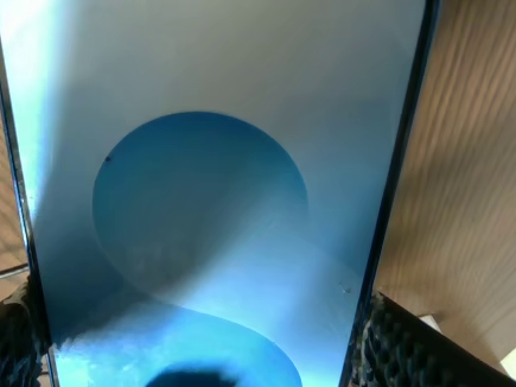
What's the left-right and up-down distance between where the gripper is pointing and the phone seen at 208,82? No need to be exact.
Right: 0 centimeters / up: 6 centimeters
